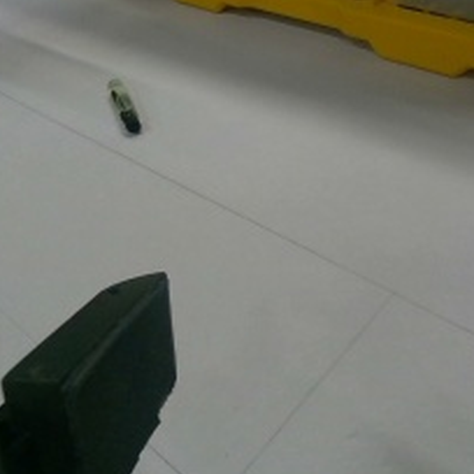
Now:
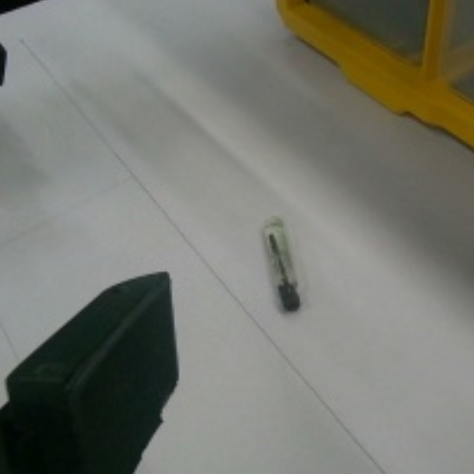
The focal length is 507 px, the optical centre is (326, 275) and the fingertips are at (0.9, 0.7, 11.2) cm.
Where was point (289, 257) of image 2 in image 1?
[128, 99]
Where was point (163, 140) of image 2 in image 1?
[17, 63]
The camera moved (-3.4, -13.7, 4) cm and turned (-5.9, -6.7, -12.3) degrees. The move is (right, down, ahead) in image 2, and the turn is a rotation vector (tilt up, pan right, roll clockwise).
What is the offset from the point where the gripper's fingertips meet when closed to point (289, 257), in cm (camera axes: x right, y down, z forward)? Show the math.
Match in image 1: (128, 99)
Lens distortion: small
Corrected for the turn = (128, 99) rotated by (5.9, 6.7, 12.3) degrees = (233, 13)
Disparity in y = 13 − 257 = -244 px
Pixels from centre = 13 − 275 = -262 px
Depth = (focal length × move down − pixels from centre × move ahead) ÷ disparity = (507 × (-13.7) − (-262) × 4) ÷ (-244) = (-6945.9 − (-1048)) ÷ (-244) = -5897.9 ÷ (-244) = 24.2 cm
Right of the camera = (x − centre x) × depth ÷ focal length = (289 − 326) × 24.2 ÷ 507 = -1.8 cm
Down from the camera = (y − centre y) × depth ÷ focal length = (257 − 275) × 24.2 ÷ 507 = -0.9 cm
Offset = (right, down, depth) − fingertips = (-1.8, -0.9, 24.2) − (0.9, 0.7, 11.2) = (-2.7, -1.6, 13.0) cm
Between the fingers? no
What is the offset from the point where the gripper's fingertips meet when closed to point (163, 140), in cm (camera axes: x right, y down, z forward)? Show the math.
Match in image 1: (17, 63)
Lens distortion: small
Corrected for the turn = (17, 63) rotated by (5.9, 6.7, 12.3) degrees = (135, -42)
Disparity in y = -42 − 140 = -182 px
Pixels from centre = -42 − 275 = -317 px
Depth = (focal length × move down − pixels from centre × move ahead) ÷ disparity = (507 × (-13.7) − (-317) × 4) ÷ (-182) = (-6945.9 − (-1268)) ÷ (-182) = -5677.9 ÷ (-182) = 31.2 cm
Right of the camera = (x − centre x) × depth ÷ focal length = (163 − 326) × 31.2 ÷ 507 = -10.0 cm
Down from the camera = (y − centre y) × depth ÷ focal length = (140 − 275) × 31.2 ÷ 507 = -8.3 cm
Offset = (right, down, depth) − fingertips = (-10.0, -8.3, 31.2) − (0.9, 0.7, 11.2) = (-10.9, -9.0, 20.0) cm
Between the fingers? no
